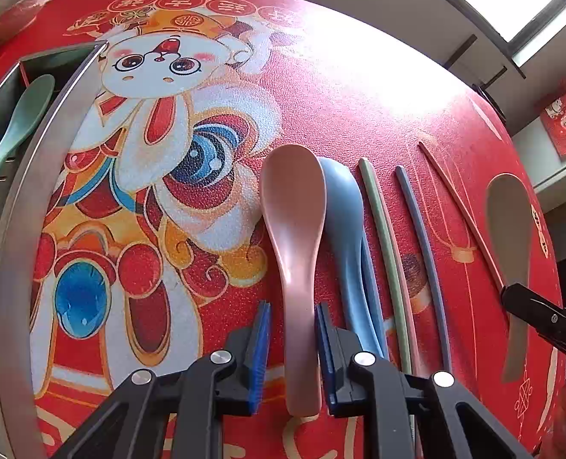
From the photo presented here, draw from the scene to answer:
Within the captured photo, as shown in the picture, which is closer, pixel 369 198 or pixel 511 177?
pixel 511 177

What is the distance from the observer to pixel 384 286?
0.158m

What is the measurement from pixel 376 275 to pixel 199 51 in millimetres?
240

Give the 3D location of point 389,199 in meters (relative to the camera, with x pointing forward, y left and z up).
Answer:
(0.190, -0.081, 0.023)

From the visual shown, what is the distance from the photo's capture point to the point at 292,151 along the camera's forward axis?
14.5 cm

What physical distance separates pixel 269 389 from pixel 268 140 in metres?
0.153

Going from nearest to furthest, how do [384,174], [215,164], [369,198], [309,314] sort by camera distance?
[309,314], [215,164], [369,198], [384,174]

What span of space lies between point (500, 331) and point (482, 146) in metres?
0.300

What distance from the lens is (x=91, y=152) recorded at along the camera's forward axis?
12.9 cm

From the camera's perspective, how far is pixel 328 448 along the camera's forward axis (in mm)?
107

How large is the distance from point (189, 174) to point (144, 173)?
2.7cm

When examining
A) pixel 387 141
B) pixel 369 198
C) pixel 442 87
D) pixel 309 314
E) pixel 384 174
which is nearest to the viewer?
pixel 309 314

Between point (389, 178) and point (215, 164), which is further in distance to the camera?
point (389, 178)

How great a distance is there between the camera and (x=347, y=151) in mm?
195

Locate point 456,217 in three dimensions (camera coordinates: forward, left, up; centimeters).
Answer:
(21.5, -16.6, 1.3)

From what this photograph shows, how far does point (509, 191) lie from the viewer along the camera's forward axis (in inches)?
4.62

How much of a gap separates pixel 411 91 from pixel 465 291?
0.269m

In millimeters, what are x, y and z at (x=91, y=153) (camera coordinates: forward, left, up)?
(129, 120, 49)

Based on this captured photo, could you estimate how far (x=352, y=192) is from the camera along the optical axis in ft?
0.507

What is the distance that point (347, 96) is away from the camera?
230mm

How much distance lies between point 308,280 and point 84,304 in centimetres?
11.4

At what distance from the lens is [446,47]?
0.926 m

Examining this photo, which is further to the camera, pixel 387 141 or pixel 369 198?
pixel 387 141
